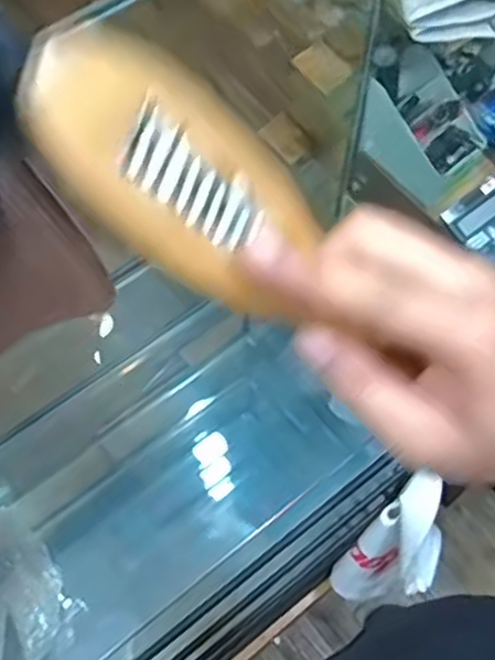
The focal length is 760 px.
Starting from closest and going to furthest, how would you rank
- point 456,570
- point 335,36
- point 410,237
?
point 410,237 → point 335,36 → point 456,570

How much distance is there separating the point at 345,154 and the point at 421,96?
0.12m

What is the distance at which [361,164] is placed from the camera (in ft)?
3.46

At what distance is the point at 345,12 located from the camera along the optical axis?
1.19 metres

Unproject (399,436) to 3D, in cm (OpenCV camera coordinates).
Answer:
(6.2, 4.4, 30.6)

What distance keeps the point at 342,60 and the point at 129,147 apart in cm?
81.0

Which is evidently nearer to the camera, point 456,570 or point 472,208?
point 472,208

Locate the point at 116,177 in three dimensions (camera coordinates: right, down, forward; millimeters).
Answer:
(-38, -44, 224)

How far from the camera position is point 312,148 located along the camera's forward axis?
3.429ft

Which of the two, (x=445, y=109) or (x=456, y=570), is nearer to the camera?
(x=445, y=109)

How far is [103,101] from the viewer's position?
0.710 ft

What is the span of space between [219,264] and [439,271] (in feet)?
0.30

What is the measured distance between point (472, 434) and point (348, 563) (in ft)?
3.46

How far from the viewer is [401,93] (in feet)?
3.35

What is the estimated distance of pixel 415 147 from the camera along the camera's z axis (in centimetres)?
98.2

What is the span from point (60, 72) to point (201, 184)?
5.3 cm

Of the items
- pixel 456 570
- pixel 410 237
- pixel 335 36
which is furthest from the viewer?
pixel 456 570

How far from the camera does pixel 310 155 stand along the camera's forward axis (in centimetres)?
105.4

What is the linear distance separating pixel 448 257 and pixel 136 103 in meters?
0.14

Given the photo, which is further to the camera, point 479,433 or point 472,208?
point 472,208

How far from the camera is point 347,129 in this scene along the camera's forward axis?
3.353 feet

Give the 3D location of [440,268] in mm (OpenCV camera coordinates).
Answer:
(75, -24, 292)

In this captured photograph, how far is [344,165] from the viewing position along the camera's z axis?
1.06 meters
